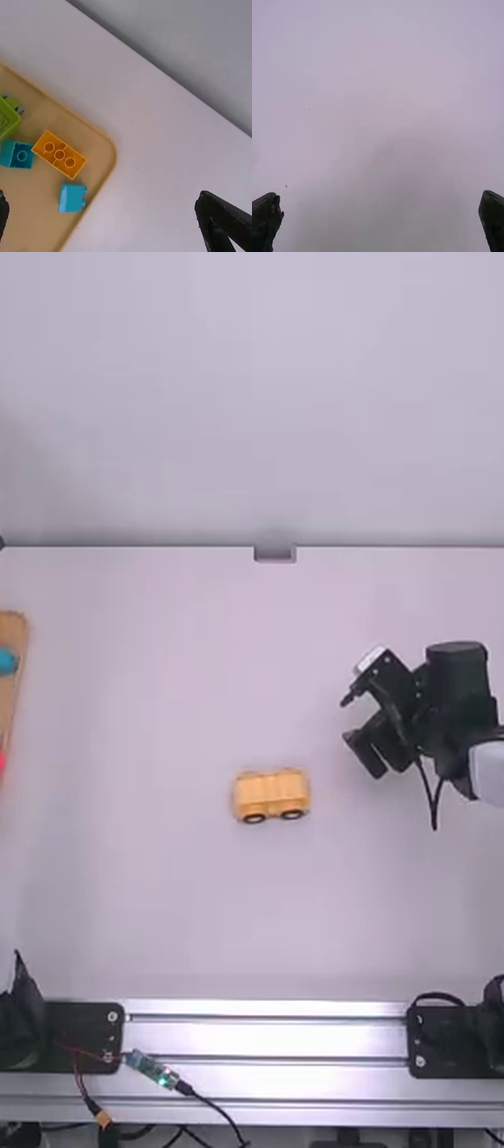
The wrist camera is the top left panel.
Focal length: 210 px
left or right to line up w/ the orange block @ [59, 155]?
left
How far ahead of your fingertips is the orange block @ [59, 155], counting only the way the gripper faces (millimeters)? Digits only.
150
